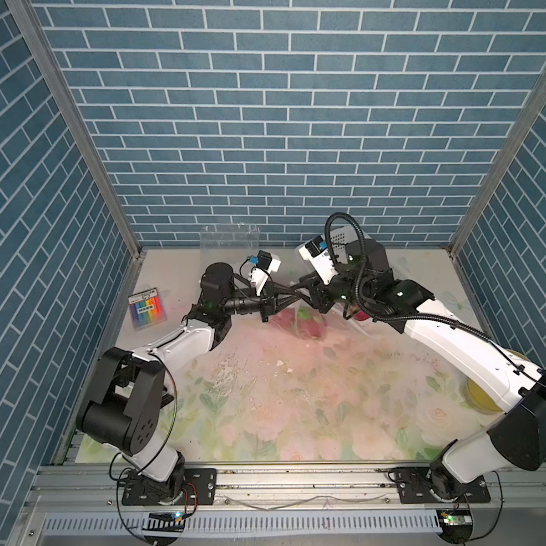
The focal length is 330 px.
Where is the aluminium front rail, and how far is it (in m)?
(257, 505), 0.736 m
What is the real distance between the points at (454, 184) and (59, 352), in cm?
123.3
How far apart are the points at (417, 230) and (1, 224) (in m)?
1.183
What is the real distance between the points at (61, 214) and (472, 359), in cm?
95.5
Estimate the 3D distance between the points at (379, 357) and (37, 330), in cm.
86.8
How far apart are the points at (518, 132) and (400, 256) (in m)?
0.490
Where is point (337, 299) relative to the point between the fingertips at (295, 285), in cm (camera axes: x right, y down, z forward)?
8.1, 2.6, -9.3
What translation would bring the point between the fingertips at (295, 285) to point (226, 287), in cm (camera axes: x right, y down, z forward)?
-14.4, 0.3, -7.0
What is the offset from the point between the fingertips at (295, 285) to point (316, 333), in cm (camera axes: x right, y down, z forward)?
6.3, 12.9, 13.0
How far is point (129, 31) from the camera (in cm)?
75.3
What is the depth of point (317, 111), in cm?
88.7
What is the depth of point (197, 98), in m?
0.861
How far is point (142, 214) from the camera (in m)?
1.157
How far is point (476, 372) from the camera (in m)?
0.478
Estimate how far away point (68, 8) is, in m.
0.721
